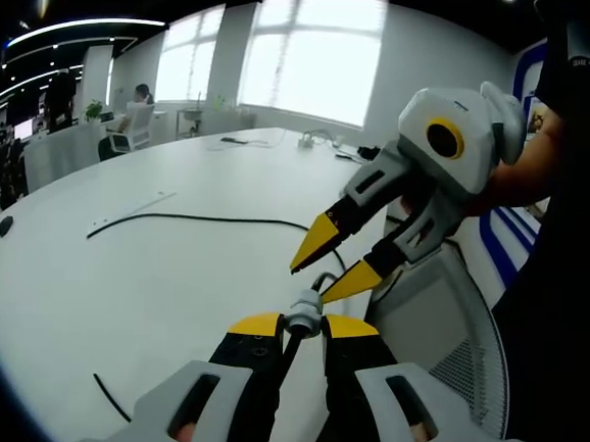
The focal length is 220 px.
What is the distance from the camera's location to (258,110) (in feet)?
8.624

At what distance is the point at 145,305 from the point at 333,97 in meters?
2.561

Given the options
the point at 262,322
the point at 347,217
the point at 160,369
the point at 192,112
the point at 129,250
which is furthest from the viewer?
the point at 192,112

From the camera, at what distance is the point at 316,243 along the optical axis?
0.154 metres

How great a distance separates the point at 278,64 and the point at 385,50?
137.4 centimetres

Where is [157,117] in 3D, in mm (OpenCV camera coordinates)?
(-2303, -1698, 2768)

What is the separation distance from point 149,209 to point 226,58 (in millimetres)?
3277

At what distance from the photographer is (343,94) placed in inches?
83.09

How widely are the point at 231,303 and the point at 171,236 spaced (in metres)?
0.217

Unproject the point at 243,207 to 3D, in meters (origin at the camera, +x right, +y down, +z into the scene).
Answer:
(-0.138, -0.035, 0.567)

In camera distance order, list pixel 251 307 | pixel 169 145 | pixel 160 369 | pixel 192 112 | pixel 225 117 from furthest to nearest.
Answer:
pixel 192 112 → pixel 225 117 → pixel 169 145 → pixel 251 307 → pixel 160 369

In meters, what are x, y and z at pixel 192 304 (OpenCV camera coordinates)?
(-0.158, 0.128, 0.288)

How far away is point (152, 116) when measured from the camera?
2579 mm

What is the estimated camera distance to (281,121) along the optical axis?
8.339 feet

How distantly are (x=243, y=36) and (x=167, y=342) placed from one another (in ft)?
11.804

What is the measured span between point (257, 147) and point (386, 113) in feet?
5.141

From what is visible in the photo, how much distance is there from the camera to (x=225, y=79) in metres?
2.667

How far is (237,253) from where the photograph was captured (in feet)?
1.351

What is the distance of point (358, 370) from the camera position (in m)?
0.058

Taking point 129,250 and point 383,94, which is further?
point 383,94

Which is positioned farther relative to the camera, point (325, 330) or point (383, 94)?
point (383, 94)

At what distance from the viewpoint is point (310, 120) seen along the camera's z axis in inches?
93.45

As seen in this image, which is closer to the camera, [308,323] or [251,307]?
[308,323]
